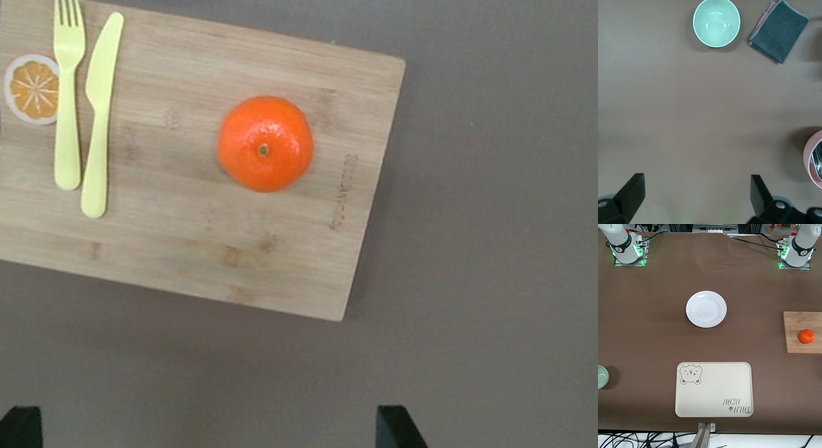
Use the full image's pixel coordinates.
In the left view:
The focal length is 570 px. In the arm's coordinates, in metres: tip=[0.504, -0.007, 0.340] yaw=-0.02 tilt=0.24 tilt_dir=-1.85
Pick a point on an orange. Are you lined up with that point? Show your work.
Orange: pixel (266, 144)
Going straight down, the gripper lands at: (254, 169)
Gap right in the image ≈ 0.009 m
Gap up in the image ≈ 0.020 m
Image right, in the arm's axes = (cos(yaw), sin(yaw)) = (cos(-0.02), sin(-0.02)) = (1.000, -0.020)
Image up, in the arm's axes = (-sin(yaw), cos(yaw)) = (0.020, 1.000)
Move = gap right × image right + gap up × image up = 0.009 × (1.000, -0.020) + 0.020 × (0.020, 1.000) = (0.009, 0.020) m
Target = tip + move = (0.504, -0.007) + (0.009, 0.020) = (0.513, 0.013) m
Distance to move = √(0.009² + 0.020²) = 0.022 m
Lined up (within 0.02 m)? 0.022 ≥ 0.02, so no
